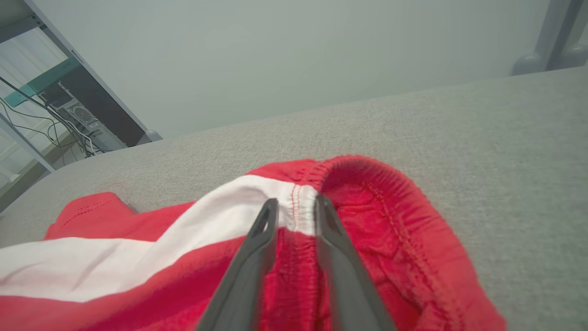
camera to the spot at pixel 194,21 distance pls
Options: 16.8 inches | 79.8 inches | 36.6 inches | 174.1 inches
16.8 inches
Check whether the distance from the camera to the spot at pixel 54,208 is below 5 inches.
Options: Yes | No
No
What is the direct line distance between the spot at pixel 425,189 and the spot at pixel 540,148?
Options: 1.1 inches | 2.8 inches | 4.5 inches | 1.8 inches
2.8 inches
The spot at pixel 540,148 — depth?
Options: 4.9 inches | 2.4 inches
4.9 inches
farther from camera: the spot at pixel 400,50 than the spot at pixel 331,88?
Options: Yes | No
No
